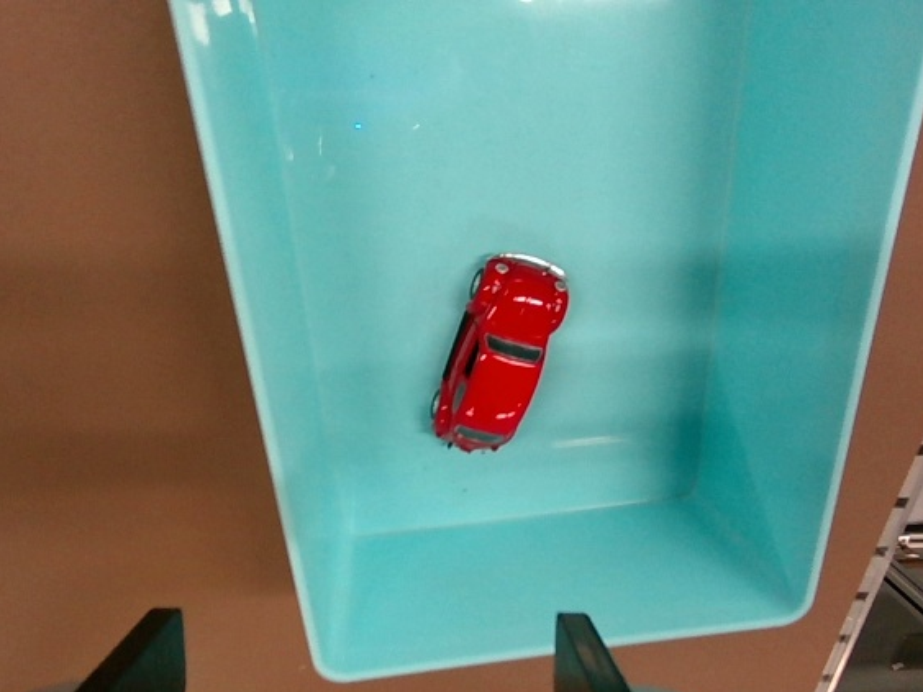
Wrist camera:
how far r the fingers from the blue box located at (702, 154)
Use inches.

11 in

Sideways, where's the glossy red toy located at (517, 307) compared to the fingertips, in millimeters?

right: 61 mm

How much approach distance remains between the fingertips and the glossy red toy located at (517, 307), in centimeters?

16 cm

